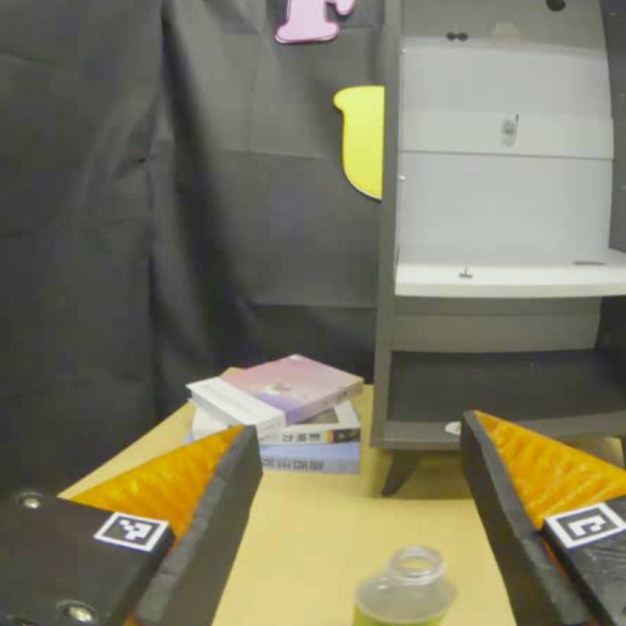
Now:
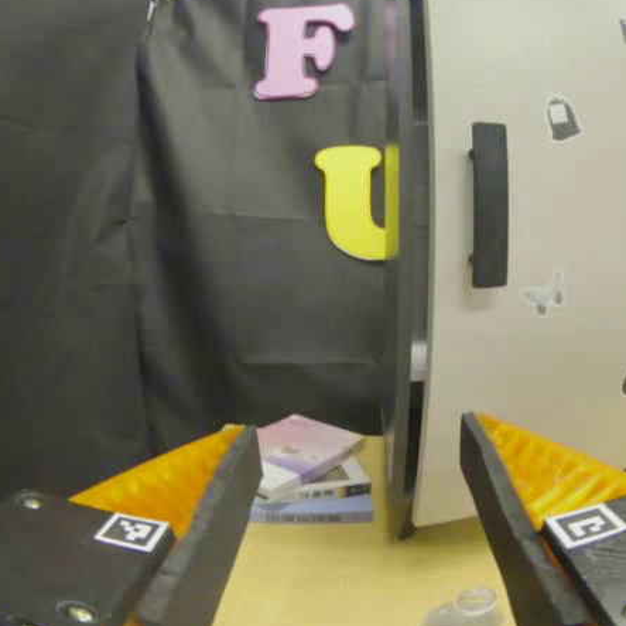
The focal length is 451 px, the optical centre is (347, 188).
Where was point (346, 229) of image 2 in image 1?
[363, 168]
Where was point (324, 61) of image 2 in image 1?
[345, 6]
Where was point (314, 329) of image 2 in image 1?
[326, 270]
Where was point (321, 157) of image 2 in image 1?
[340, 97]
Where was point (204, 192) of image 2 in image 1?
[223, 132]
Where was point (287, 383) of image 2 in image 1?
[293, 325]
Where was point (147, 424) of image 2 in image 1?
[153, 365]
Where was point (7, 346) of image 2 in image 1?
[16, 275]
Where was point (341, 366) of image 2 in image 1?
[348, 310]
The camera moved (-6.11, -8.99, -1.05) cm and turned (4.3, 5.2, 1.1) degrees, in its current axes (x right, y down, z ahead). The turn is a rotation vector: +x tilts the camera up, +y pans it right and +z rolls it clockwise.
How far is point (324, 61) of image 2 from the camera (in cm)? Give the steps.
Same point in image 1: (345, 6)
Lens distortion: too large to triangulate
Estimated depth ≈ 129.9 cm
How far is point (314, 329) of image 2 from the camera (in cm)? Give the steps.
Same point in image 1: (326, 270)
Lens distortion: too large to triangulate
Estimated depth ≈ 108.2 cm
